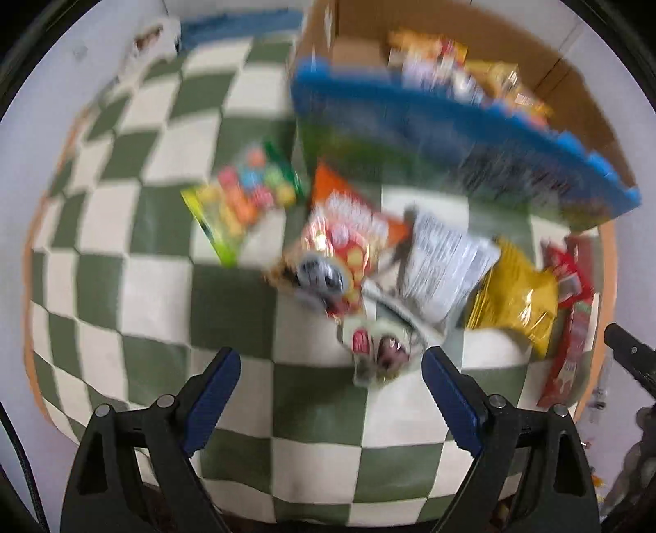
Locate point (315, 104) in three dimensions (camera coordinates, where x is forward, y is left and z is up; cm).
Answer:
(9.7, 0.7, 8.1)

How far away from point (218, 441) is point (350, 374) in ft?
0.432

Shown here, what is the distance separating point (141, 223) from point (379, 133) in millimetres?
204

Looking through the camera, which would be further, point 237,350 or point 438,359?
point 237,350

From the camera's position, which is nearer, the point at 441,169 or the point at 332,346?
the point at 441,169

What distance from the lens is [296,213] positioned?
182mm

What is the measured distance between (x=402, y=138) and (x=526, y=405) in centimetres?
25.1

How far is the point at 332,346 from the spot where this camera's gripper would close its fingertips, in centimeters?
4.6

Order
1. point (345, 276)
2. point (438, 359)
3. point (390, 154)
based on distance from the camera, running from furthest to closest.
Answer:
1. point (345, 276)
2. point (390, 154)
3. point (438, 359)

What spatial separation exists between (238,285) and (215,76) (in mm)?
229

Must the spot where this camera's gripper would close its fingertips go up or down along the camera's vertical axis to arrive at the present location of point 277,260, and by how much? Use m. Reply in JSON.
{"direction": "up", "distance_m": 0.047}

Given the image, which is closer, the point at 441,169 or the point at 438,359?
the point at 438,359

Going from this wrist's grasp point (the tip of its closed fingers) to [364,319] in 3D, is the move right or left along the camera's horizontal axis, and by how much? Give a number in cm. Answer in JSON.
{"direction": "right", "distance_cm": 2.5}

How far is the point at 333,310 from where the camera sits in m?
0.173

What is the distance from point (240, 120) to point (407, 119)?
160 millimetres

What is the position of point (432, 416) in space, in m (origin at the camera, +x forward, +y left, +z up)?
(0.169, -0.083, -0.112)

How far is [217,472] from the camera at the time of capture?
162 millimetres

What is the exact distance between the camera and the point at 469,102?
0.256ft

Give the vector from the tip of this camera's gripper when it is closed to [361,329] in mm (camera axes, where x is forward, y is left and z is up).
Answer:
(44, -23, -2)

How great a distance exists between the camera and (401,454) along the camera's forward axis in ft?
0.544

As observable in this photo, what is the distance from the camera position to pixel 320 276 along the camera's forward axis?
0.527ft

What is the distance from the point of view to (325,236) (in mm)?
160

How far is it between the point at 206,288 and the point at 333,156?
0.429ft

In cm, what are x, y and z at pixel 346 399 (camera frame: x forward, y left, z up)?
(17.2, -1.3, -9.0)

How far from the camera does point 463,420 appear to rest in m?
0.065

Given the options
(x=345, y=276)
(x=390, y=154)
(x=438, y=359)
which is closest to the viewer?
(x=438, y=359)

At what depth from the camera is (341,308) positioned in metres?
0.172
